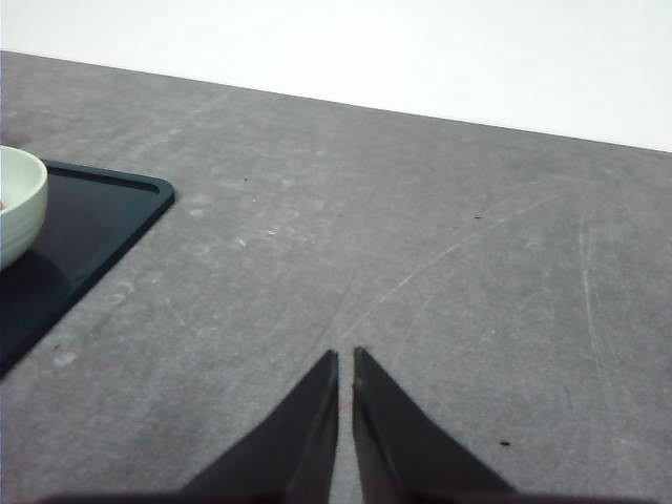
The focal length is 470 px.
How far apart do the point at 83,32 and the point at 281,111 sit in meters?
0.334

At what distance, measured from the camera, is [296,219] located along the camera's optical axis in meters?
0.413

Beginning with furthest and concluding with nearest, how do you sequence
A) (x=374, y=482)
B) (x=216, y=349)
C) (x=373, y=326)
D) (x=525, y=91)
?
1. (x=525, y=91)
2. (x=373, y=326)
3. (x=216, y=349)
4. (x=374, y=482)

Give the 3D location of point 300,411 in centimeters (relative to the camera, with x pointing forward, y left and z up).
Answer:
(9.1, 0.8, -3.1)

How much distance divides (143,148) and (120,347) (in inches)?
11.44

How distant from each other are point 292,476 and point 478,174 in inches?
20.08

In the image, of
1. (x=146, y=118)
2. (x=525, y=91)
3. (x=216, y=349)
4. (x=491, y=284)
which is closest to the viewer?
(x=216, y=349)

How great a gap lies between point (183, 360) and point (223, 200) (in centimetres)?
19.2

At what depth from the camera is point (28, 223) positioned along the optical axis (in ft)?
0.930

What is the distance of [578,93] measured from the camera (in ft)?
2.154

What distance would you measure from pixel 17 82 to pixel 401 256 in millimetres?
580

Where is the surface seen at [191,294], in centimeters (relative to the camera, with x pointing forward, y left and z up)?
(31.6, 10.2, -2.9)

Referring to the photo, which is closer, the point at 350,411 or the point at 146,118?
the point at 350,411

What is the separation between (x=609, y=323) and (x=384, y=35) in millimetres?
482

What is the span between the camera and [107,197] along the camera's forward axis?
399 mm

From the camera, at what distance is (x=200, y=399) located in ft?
0.817

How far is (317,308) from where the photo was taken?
1.048ft

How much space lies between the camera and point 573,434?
0.846 feet

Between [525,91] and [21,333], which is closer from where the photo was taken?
[21,333]

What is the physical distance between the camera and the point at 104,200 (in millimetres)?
397

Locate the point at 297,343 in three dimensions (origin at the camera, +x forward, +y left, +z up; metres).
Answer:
(0.290, 0.029, -0.057)

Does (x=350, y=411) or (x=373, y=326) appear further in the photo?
(x=373, y=326)

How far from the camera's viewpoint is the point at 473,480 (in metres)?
0.069
